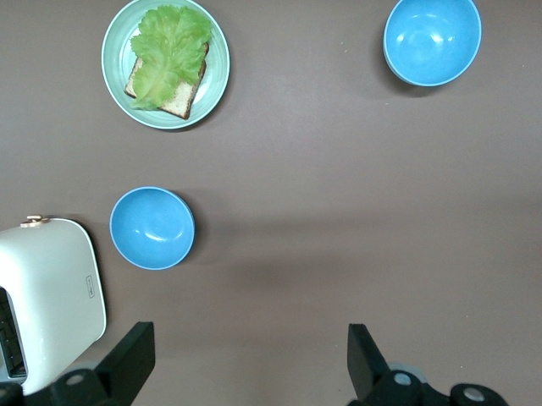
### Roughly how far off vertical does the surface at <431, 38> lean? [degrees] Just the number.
85

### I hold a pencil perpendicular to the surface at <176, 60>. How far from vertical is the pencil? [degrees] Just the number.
3

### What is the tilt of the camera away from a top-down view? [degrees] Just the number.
10

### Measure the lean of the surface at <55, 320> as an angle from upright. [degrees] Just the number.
2

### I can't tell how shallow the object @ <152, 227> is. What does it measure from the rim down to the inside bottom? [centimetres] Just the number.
4.1

